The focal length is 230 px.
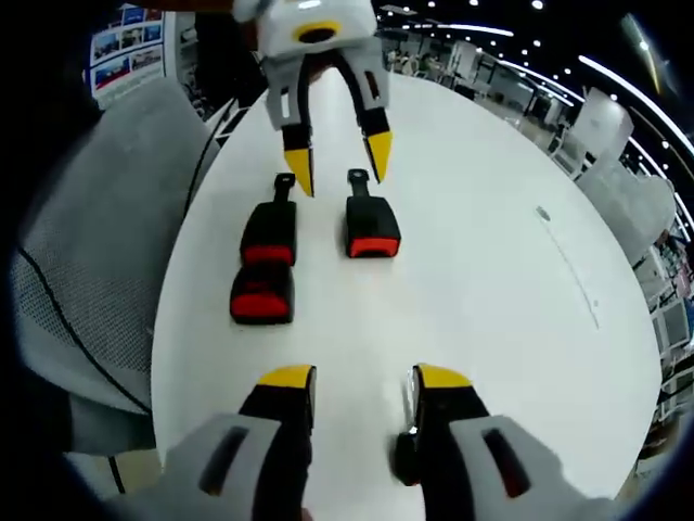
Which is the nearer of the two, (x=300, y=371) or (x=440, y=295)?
(x=300, y=371)

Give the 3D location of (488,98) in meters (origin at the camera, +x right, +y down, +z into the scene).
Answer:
(2.806, -3.515, 3.243)

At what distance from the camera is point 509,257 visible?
0.253 m

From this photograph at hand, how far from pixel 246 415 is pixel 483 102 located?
5.529 m

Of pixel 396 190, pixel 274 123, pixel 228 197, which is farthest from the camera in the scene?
pixel 396 190

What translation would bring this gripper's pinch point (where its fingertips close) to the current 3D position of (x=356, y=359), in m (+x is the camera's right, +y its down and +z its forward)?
(-0.003, 0.011, 0.043)

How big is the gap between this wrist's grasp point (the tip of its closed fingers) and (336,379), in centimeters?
4.4

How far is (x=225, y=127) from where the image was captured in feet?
1.956

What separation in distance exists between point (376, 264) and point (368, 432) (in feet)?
0.494

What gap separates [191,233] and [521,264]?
416 millimetres

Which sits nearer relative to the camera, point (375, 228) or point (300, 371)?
point (300, 371)

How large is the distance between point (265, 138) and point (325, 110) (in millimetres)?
211

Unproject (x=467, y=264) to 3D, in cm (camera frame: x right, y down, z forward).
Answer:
(12.7, -0.2, 23.7)

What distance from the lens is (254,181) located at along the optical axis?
27.7 centimetres

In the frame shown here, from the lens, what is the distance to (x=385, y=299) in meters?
0.202

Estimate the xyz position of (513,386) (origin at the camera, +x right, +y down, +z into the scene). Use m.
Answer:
(0.153, 0.117, 0.160)

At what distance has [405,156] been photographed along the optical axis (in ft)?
1.173

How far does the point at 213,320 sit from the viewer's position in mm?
168

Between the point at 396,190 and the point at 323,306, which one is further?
the point at 396,190

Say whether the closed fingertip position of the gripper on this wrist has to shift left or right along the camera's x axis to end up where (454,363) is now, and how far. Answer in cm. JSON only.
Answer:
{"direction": "right", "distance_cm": 8.3}

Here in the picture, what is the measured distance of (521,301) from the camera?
217mm

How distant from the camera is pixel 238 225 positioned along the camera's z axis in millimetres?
231

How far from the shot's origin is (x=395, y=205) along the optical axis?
276 mm

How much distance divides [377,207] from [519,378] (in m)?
0.229

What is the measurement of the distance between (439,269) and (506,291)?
91 mm

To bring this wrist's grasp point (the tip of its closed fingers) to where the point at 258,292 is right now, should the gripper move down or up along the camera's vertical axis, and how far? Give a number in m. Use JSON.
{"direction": "up", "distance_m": 0.043}

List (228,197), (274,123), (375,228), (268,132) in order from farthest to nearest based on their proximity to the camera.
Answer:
1. (268,132)
2. (228,197)
3. (375,228)
4. (274,123)
